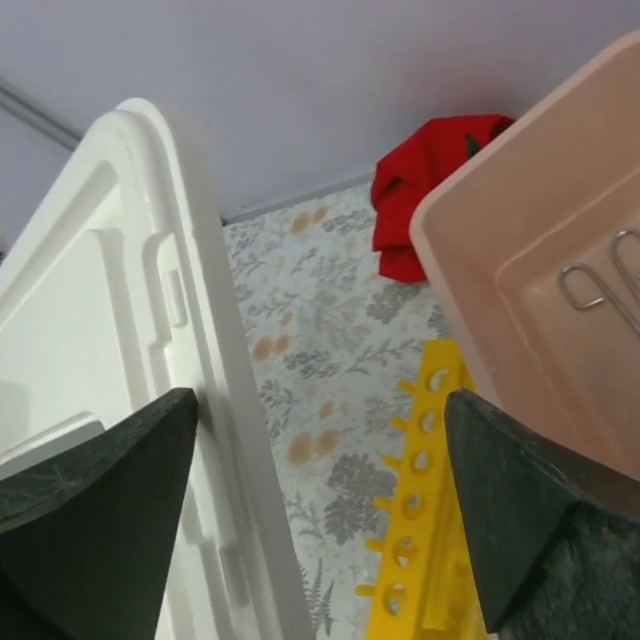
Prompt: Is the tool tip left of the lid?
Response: Nope

